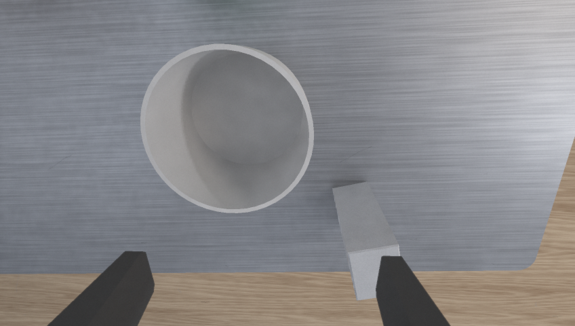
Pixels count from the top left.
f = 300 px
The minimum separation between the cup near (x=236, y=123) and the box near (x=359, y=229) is 5cm.
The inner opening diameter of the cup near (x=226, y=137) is 9cm.
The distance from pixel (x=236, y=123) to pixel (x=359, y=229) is 12cm.
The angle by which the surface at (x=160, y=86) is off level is 89°.
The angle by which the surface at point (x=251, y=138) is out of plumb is 90°.
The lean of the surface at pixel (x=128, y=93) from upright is 90°.
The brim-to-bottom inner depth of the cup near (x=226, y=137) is 7cm.
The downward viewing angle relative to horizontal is 69°.
